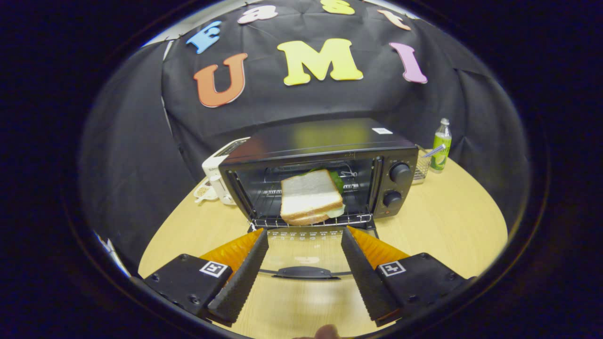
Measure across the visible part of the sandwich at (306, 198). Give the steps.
Real size ≈ 10.3 cm
Opposite edges: (281, 206), (339, 189)
Size in pixels = √((339 − 281)² + (206 − 189)²) = 60 px
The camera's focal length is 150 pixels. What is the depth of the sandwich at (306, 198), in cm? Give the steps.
Distance = focal length × real size ÷ size in pixels = 150 × 10.3 ÷ 60 = 25.8 cm
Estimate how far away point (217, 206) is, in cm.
42.5
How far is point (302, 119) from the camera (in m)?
0.617
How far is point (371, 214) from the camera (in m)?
0.273
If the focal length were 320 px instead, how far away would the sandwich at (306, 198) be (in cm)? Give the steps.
Distance = focal length × real size ÷ size in pixels = 320 × 10.3 ÷ 60 = 54.9 cm
